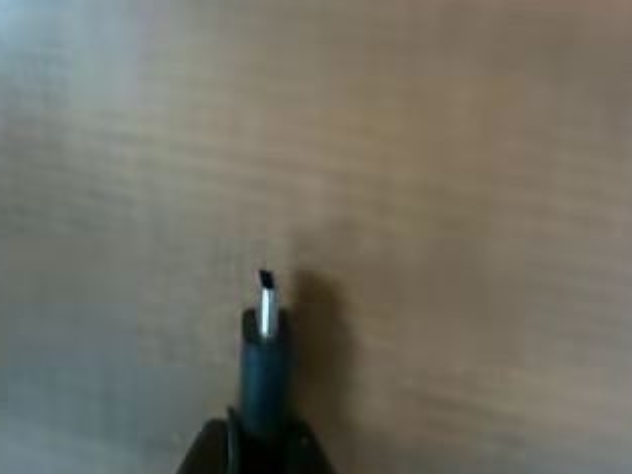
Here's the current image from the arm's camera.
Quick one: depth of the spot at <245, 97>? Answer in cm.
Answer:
9.2 cm
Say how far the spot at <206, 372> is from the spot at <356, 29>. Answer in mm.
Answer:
55 mm
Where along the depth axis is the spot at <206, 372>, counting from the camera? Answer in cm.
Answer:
9.9 cm
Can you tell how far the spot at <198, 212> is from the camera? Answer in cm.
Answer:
9.5 cm
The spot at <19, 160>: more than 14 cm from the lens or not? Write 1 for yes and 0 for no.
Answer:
0
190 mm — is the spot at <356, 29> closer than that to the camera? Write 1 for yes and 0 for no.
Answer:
1
